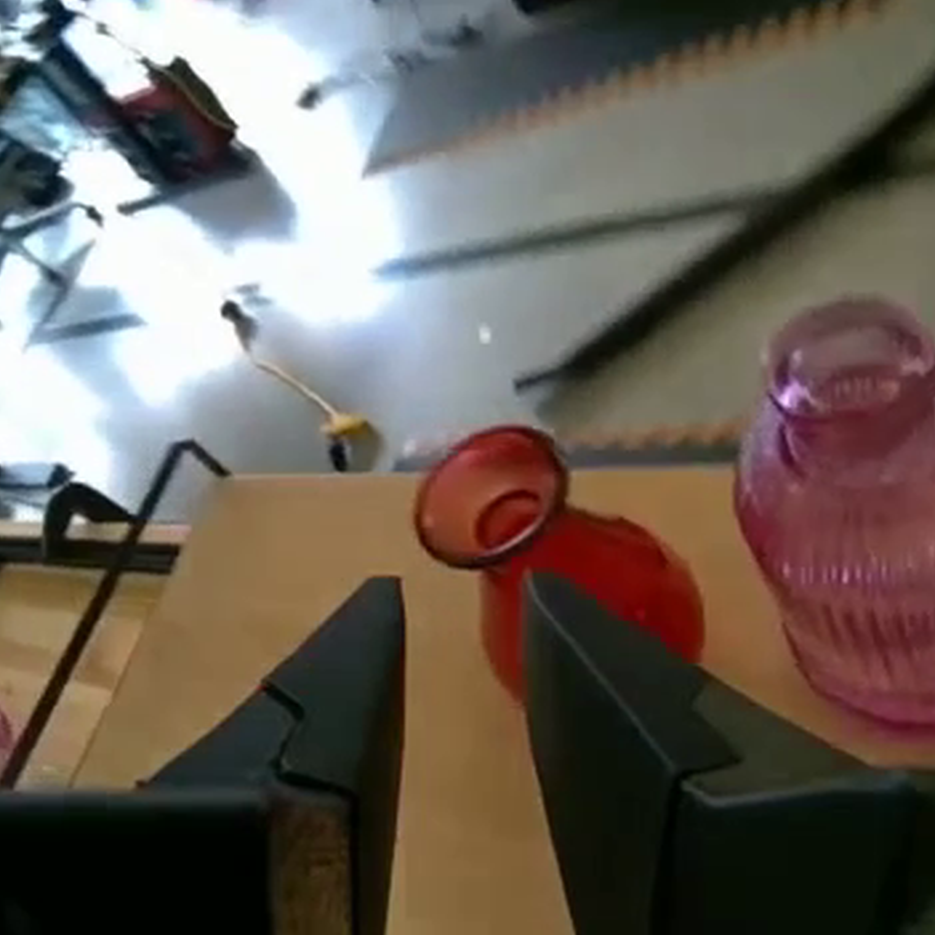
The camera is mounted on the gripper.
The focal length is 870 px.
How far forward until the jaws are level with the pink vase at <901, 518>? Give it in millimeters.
Roughly 62 mm.
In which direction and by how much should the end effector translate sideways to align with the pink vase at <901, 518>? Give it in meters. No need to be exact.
Best guess: 0.09 m right.
